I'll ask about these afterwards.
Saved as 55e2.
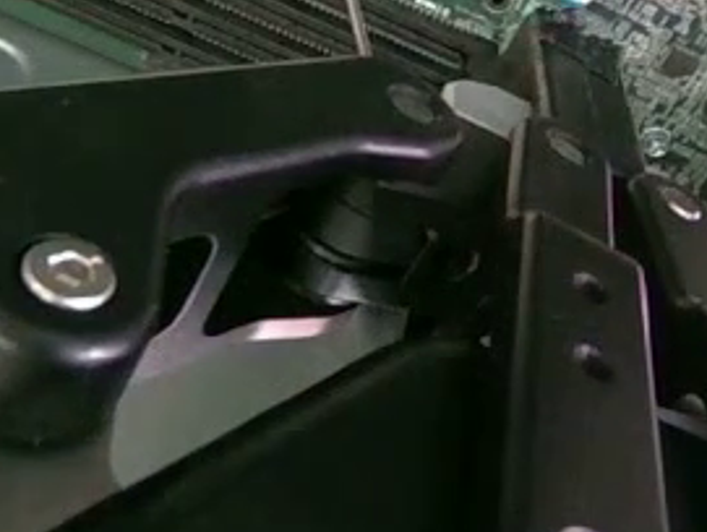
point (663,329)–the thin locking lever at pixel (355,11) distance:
13.6 cm.
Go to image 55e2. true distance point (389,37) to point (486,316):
14.6 cm.
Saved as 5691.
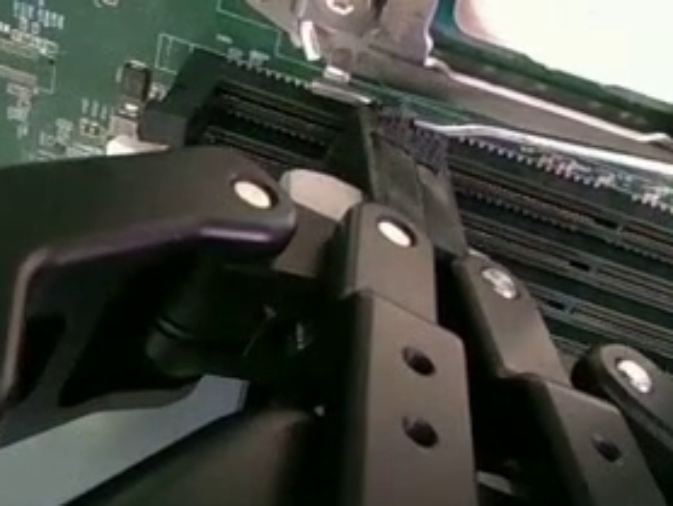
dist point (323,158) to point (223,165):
4.5 cm.
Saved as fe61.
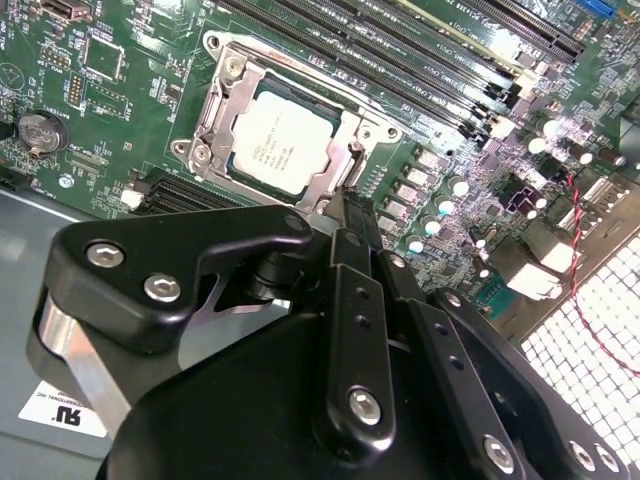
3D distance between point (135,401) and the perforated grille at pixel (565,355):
20.0 cm.
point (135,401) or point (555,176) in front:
Point (135,401).
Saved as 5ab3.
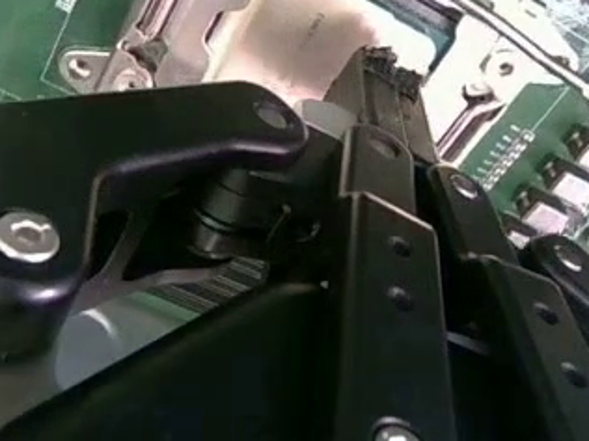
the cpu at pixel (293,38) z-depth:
15.4 cm.
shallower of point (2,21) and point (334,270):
Point (334,270).
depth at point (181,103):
10.8 cm.
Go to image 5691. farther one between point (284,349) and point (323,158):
Point (323,158).
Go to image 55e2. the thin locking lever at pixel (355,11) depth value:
22.3 cm.
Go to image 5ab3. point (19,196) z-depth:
7.9 cm.
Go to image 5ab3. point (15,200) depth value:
7.8 cm.
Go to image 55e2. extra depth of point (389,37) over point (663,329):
12.3 cm.
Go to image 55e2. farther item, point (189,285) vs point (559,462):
Point (189,285).
